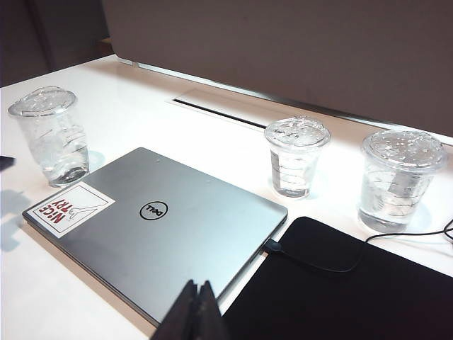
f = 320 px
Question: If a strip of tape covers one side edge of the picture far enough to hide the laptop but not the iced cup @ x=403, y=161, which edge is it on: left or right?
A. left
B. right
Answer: A.

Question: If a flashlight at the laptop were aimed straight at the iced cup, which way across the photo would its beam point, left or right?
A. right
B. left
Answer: A.

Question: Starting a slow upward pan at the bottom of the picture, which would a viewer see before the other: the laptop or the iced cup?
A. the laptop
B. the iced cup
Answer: A.

